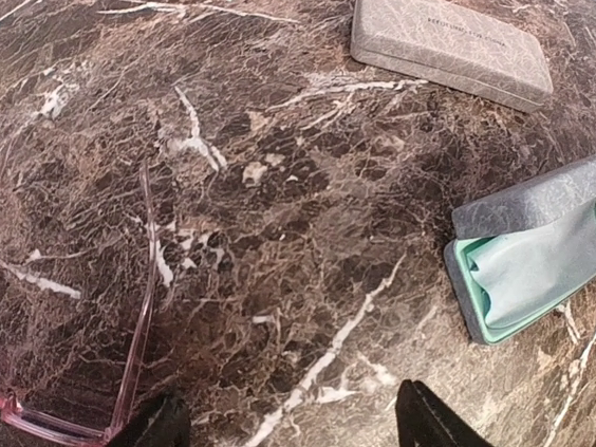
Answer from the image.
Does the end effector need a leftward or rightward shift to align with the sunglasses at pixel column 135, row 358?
Left

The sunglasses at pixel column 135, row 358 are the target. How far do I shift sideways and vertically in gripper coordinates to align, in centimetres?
8.2 cm to the left, then 5.4 cm down

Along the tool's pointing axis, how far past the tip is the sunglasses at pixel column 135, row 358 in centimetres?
6.1 cm

